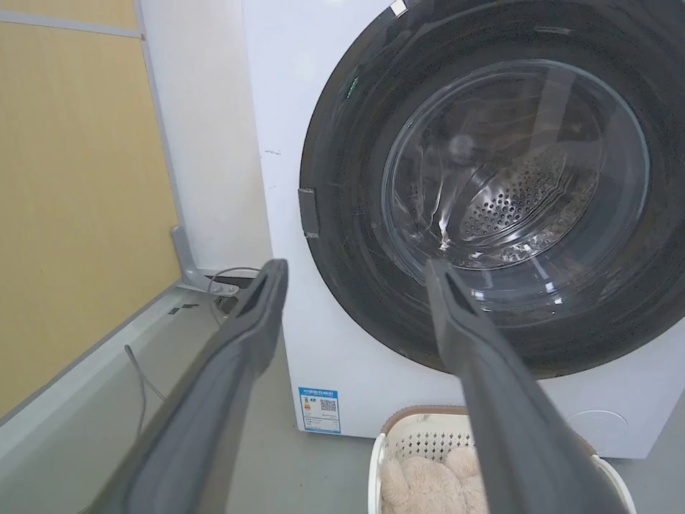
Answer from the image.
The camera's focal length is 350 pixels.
Question: Compare the depth of the yellow panel at pixel [31, 214] and the cream perforated basket at pixel [384, 449]. Which is farther?
Answer: the yellow panel

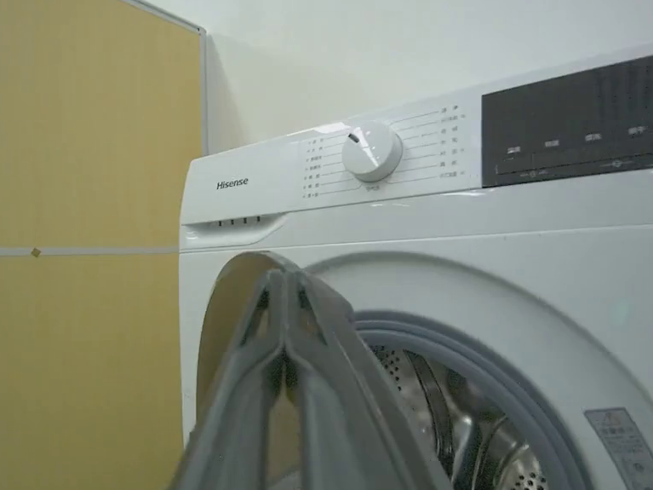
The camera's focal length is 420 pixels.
Question: Compare the depth of the spot at [48, 62] and the spot at [199, 246]. Which is farther?
Answer: the spot at [48, 62]

